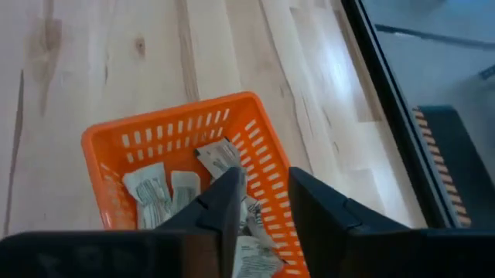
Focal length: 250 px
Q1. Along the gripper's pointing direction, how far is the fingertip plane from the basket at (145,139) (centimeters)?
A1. 5.7 cm.

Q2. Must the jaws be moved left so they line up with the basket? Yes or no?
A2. yes

